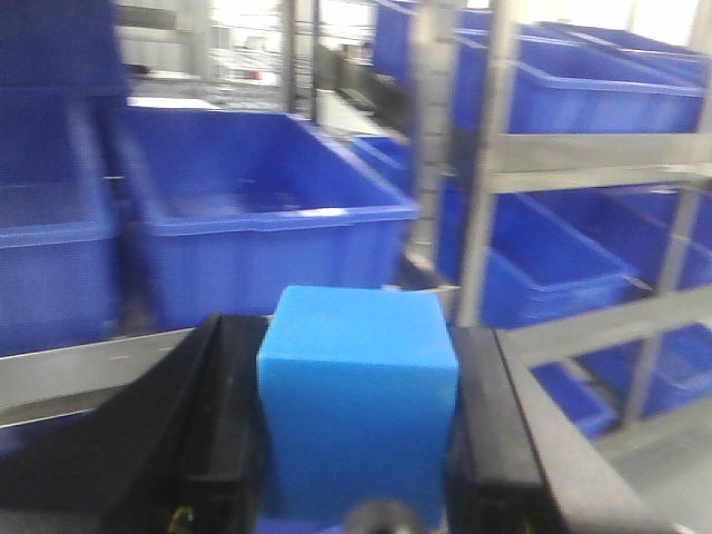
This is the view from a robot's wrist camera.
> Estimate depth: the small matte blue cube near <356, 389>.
92 mm
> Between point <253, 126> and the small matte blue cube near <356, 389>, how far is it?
1040 mm
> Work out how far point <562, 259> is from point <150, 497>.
1266 mm
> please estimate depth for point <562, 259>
1229 mm
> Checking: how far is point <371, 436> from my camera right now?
95 mm
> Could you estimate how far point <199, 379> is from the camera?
90 mm
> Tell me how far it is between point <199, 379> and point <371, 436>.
31 mm
